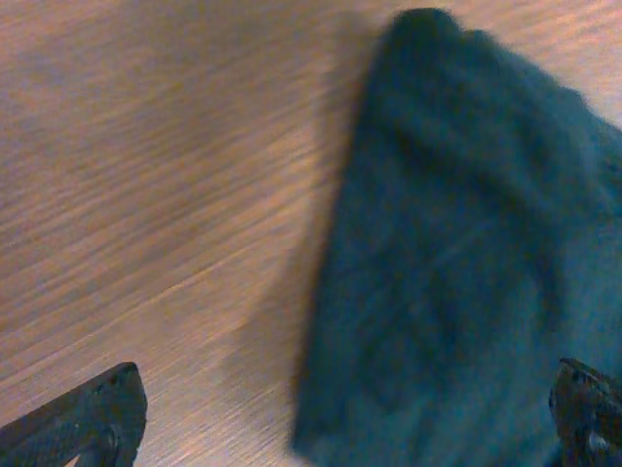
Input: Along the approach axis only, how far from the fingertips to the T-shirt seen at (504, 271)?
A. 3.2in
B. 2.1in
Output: A
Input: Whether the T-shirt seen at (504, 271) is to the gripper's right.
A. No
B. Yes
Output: B
